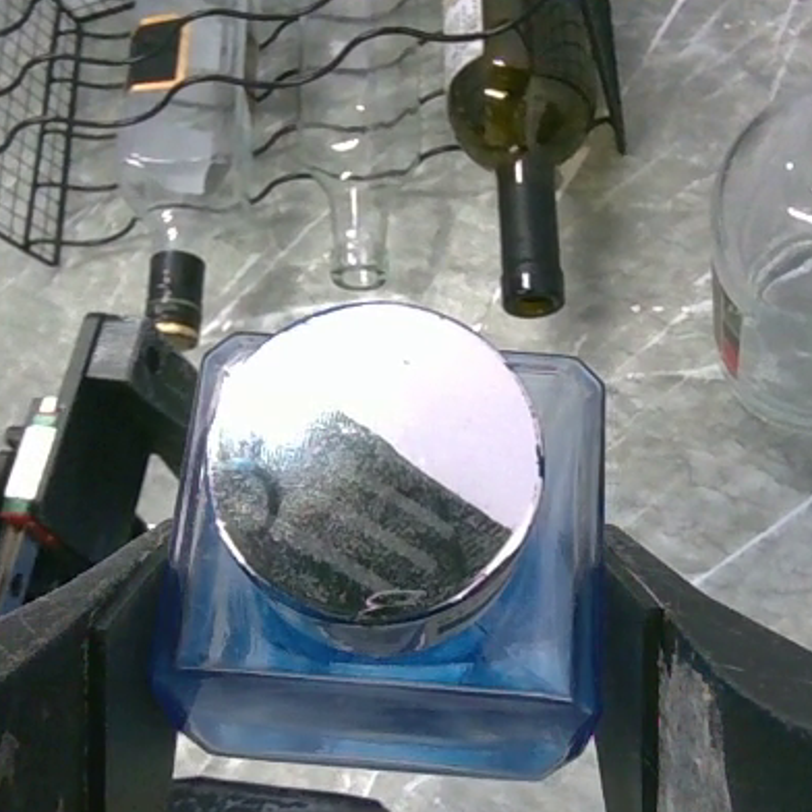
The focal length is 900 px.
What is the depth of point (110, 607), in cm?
10.5
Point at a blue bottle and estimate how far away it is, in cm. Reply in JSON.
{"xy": [378, 634], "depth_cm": 10.7}
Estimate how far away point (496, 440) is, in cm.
10.2
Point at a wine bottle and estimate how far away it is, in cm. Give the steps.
Location: (518, 71)
Opposite edges: (452, 128), (591, 122)
Apparent size = sqrt((591 - 452)^2 + (128 - 122)^2) = 139 px
True size: about 6.8 cm
Depth = focal length * true size / apparent size = 900 * 6.8 / 139 = 44.0 cm
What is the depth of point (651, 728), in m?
0.100
